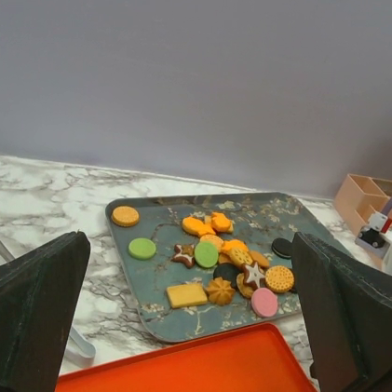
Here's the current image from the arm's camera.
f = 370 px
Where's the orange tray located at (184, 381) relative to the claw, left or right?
left
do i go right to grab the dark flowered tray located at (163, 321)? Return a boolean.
False
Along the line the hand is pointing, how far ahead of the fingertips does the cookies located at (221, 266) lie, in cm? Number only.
21
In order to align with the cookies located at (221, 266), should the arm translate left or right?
right
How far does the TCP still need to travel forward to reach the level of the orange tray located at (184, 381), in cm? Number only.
3
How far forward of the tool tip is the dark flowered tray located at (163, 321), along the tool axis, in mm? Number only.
107
